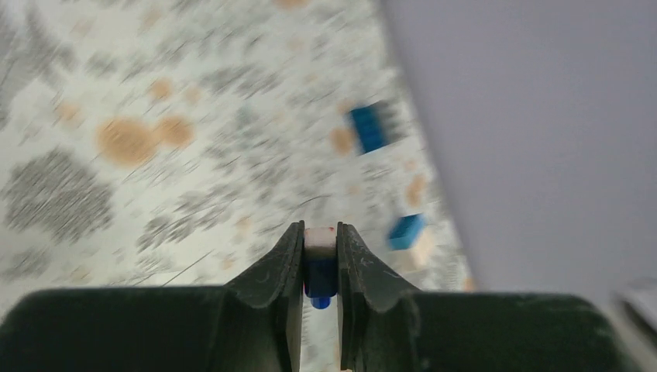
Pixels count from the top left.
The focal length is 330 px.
Give the depth of the small blue pen cap seen at <320, 272> relative to the camera. In millimeters, please. 124
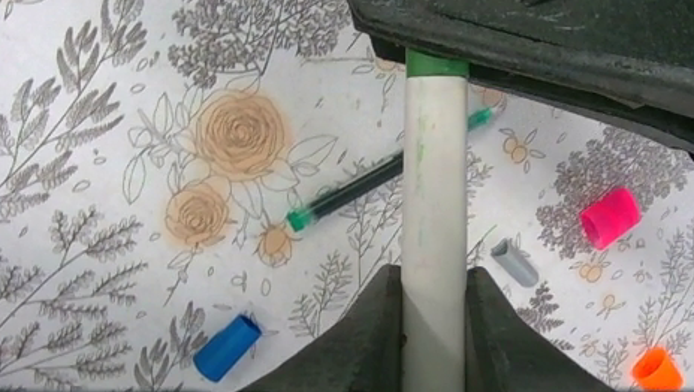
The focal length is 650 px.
Give the depth of the white-barrelled pen seen at <433, 211> relative to the camera. In millimeters, please. 128
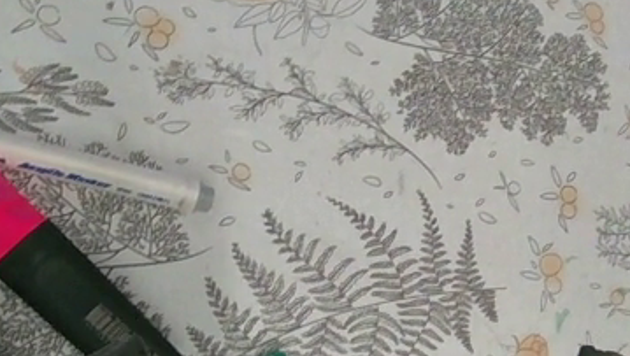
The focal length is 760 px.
Give the depth of point <7, 307> relative to the camera. In millimeters, please. 286
